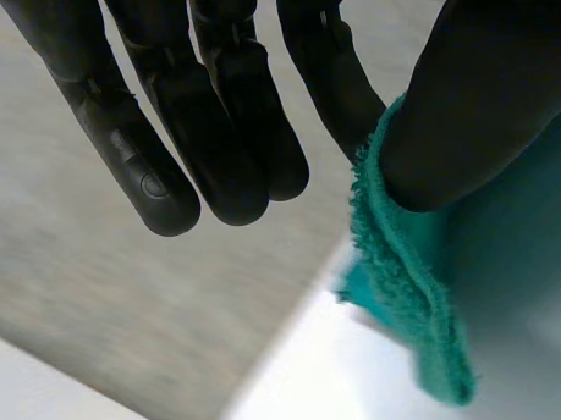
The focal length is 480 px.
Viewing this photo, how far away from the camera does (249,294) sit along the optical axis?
558 mm

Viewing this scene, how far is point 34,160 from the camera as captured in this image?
19.93 inches

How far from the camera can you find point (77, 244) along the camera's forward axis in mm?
520

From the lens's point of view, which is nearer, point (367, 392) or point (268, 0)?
point (367, 392)

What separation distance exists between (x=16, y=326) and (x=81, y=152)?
0.20m

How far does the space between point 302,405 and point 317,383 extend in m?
0.02

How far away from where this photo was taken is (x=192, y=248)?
0.54m

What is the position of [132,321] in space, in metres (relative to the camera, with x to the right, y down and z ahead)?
(-0.166, 0.126, 0.536)

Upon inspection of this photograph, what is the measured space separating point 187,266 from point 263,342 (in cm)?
12.8

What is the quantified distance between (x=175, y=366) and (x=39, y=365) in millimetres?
143

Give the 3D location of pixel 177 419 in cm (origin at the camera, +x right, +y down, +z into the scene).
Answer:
(-12.0, 24.5, 55.1)

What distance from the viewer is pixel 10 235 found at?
509 millimetres

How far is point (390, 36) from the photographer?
56.2 cm

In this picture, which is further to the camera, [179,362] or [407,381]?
[179,362]

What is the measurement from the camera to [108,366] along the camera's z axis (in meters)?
0.54

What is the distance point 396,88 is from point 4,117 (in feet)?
1.41

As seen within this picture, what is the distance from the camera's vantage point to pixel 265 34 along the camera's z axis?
0.54 metres

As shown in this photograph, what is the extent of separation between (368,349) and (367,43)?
0.36m

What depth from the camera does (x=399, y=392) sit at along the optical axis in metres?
0.31

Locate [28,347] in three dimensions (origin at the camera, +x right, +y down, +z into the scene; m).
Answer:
(-0.274, 0.150, 0.520)
